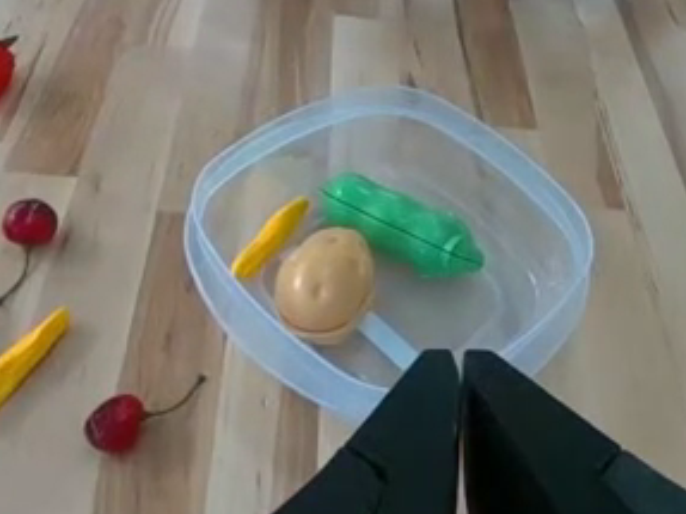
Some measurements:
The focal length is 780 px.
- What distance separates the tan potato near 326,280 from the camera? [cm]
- 35 centimeters.
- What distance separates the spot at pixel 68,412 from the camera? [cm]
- 34 centimeters.
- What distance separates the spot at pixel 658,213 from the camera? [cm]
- 45 centimeters.
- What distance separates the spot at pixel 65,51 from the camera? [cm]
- 49 centimeters.
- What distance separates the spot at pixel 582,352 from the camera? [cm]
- 38 centimeters.
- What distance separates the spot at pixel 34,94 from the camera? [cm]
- 46 centimeters.
